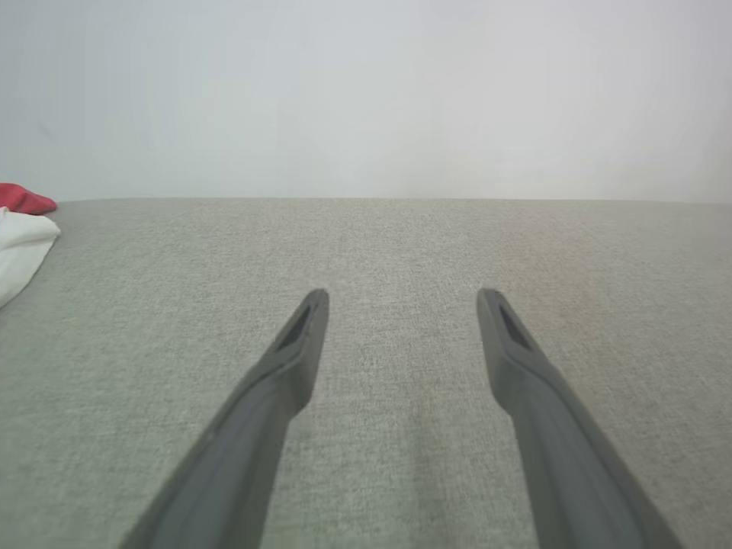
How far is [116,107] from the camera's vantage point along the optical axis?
1.510 feet

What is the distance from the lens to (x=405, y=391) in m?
0.163

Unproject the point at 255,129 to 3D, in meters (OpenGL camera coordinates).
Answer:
(-0.139, 0.185, -0.484)

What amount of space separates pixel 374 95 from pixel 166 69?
24.4 cm

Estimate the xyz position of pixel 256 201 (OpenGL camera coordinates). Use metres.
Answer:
(-0.101, 0.068, -0.355)

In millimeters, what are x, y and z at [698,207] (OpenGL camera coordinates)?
(394, 82, -397)

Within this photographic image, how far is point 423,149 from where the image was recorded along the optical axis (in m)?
0.511

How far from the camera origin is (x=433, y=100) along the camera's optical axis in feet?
1.577

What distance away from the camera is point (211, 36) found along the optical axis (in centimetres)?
43.2

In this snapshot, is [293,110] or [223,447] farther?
[293,110]

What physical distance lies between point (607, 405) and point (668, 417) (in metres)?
0.028

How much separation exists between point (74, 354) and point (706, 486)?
0.945 feet

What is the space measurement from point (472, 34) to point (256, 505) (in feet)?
1.737

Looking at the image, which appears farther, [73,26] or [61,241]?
[73,26]

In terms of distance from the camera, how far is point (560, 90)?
482 millimetres

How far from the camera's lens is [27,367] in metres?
0.178

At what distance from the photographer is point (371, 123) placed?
49.0cm

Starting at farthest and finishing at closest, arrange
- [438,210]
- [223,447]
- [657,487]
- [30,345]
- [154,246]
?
[438,210], [154,246], [30,345], [657,487], [223,447]

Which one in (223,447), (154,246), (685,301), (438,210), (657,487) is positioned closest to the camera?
(223,447)

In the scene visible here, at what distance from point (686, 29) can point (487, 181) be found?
32.8cm

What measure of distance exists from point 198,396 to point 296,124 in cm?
40.5

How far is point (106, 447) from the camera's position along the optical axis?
145 millimetres

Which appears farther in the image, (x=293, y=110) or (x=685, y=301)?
(x=293, y=110)
